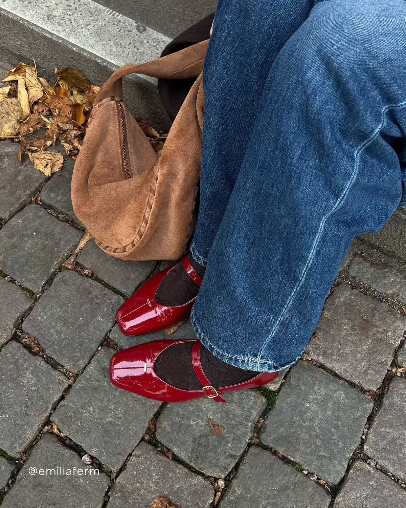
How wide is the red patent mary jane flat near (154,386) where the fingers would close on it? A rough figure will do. 0.09 metres
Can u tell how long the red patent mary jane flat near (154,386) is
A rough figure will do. 0.24 metres
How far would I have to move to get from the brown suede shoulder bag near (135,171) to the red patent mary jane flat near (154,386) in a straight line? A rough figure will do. 0.33 metres
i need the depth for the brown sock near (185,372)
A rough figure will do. 0.92 metres
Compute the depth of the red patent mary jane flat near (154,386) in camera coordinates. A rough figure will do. 0.93 metres
